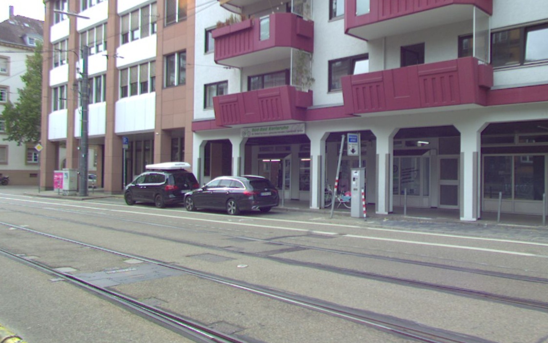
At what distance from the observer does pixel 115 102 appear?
31.8 meters

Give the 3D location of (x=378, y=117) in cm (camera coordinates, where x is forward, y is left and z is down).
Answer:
(1711, -374, -186)

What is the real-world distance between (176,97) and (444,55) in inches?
611

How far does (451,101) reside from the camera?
13.8m

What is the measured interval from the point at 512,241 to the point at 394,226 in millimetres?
3968

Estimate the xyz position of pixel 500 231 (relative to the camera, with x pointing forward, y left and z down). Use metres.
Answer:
(12.43, -5.98, 1.53)

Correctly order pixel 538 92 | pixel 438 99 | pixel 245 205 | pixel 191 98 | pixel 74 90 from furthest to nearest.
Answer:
pixel 74 90
pixel 191 98
pixel 245 205
pixel 438 99
pixel 538 92

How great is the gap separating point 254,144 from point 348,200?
821cm

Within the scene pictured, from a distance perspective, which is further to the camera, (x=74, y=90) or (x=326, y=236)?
(x=74, y=90)

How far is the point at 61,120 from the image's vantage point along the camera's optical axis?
37463mm

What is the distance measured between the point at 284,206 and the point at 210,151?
11.4m

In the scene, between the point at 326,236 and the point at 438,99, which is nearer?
the point at 326,236

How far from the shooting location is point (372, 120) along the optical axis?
17292 mm

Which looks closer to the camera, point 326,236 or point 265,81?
point 326,236

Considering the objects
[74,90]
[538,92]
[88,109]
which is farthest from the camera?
[88,109]

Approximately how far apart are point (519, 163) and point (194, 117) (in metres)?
15.5

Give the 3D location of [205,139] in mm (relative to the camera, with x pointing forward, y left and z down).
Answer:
(24604, 3345, -1534)

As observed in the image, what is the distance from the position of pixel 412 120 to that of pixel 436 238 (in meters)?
5.74

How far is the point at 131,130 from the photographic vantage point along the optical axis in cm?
3005

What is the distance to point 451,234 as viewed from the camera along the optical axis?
1232 cm

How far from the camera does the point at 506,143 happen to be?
1764 cm

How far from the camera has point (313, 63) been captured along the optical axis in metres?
19.3

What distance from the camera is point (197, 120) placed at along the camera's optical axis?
25.2 metres
